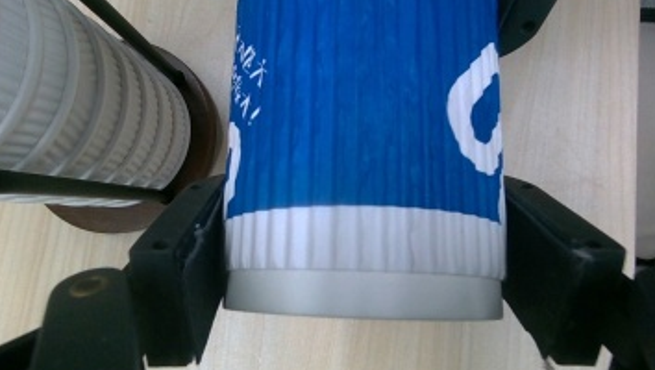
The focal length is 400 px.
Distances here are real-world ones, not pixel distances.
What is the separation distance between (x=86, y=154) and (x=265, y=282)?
4.21 inches

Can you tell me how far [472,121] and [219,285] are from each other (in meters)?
0.059

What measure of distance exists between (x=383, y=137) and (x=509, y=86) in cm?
18.9

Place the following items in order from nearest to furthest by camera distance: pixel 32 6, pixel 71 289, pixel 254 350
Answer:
1. pixel 71 289
2. pixel 32 6
3. pixel 254 350

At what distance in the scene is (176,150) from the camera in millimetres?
198

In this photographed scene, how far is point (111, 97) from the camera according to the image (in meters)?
0.142

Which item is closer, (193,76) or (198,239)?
(198,239)

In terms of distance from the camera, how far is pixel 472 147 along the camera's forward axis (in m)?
0.068

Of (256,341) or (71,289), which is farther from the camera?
(256,341)

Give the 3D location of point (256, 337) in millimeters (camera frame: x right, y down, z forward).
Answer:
(-38, 81, 214)

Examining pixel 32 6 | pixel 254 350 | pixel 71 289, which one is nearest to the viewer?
pixel 71 289

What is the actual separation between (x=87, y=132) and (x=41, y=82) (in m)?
0.026

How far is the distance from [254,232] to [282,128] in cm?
1.8

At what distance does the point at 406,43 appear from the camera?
6.3 centimetres

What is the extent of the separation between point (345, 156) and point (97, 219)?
196 millimetres

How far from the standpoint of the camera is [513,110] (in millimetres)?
219

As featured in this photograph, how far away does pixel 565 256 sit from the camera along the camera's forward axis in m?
0.066

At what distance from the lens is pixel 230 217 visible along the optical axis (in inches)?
2.93

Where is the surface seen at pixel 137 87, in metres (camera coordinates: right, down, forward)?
(-0.077, -0.040, 0.160)

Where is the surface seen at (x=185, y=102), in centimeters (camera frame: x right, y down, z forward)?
(-7.6, -4.4, 21.3)

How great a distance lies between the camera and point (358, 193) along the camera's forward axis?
0.062 meters

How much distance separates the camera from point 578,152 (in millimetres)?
216

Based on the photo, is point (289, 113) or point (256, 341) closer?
point (289, 113)
